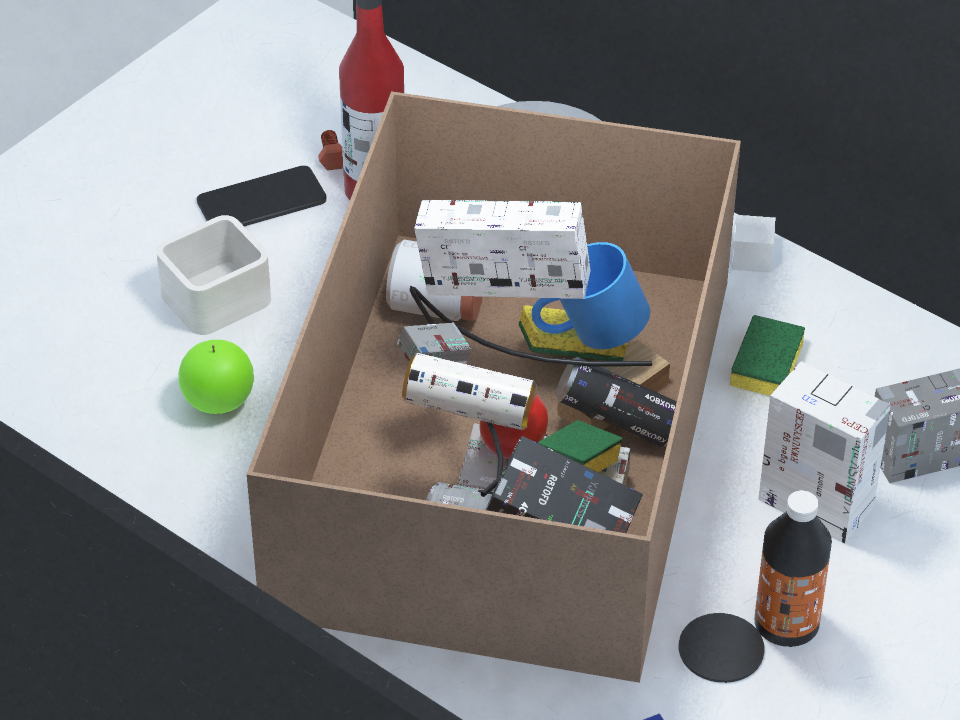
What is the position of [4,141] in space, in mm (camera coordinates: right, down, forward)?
(-791, -363, 4369)

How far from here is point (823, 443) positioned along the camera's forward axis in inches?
107.05

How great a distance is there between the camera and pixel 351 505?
8.424 ft

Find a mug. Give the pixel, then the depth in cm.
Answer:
(603, 302), 283.2 cm

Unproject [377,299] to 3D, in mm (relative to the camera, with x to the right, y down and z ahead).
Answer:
(-119, -70, 3054)

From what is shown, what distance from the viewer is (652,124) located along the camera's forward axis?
3.47 metres

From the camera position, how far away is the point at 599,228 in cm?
305.4

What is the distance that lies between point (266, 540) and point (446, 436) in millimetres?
335

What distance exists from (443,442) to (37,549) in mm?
750

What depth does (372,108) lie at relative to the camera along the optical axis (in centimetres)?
305.7

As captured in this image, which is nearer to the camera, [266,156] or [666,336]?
[666,336]

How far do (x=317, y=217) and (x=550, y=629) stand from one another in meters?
0.73

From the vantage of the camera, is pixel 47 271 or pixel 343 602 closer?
pixel 343 602

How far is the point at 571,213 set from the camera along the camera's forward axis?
278.0cm

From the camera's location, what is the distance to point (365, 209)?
9.569 ft

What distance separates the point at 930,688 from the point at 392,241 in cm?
85.5

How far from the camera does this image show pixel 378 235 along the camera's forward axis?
3.01 metres
